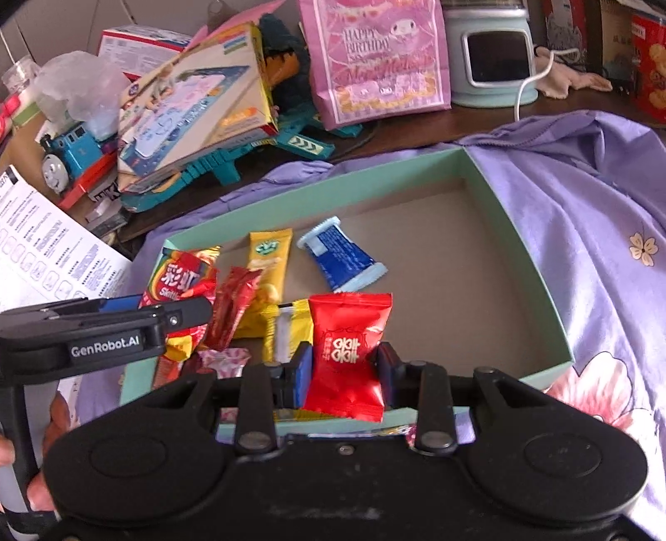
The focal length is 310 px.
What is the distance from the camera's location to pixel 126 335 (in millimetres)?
108

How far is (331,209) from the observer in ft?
1.135

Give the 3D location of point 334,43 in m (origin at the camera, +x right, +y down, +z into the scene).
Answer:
(-0.012, -0.296, 0.315)

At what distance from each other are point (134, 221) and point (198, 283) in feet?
1.725

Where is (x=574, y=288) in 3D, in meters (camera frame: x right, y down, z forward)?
(0.204, 0.012, 0.218)

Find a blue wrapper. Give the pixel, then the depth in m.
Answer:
(339, 254), 0.304 m

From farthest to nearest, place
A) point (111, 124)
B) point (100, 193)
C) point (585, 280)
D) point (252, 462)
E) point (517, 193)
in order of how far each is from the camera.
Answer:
point (100, 193) → point (111, 124) → point (517, 193) → point (585, 280) → point (252, 462)

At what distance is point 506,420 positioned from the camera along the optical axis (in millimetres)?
57

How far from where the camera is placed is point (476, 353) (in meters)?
0.221

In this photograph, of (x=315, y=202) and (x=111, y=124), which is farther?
(x=111, y=124)

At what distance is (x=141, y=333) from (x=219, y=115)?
1.336 ft

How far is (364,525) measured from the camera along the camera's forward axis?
3.5 cm

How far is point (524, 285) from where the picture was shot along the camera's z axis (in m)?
0.213

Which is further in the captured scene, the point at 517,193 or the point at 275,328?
the point at 517,193

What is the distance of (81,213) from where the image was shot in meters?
0.577

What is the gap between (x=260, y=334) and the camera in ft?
0.921

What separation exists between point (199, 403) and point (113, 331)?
6.9 cm

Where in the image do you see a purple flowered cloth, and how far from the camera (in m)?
[583, 207], 0.262 m

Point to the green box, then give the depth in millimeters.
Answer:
(520, 249), 209 millimeters

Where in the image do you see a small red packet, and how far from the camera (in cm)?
[352, 354], 14.0 cm

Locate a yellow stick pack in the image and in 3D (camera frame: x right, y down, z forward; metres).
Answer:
(266, 258), at (-0.085, -0.017, 0.332)

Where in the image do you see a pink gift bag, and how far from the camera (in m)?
[374,62], 0.351 m

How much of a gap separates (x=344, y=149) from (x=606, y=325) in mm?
410
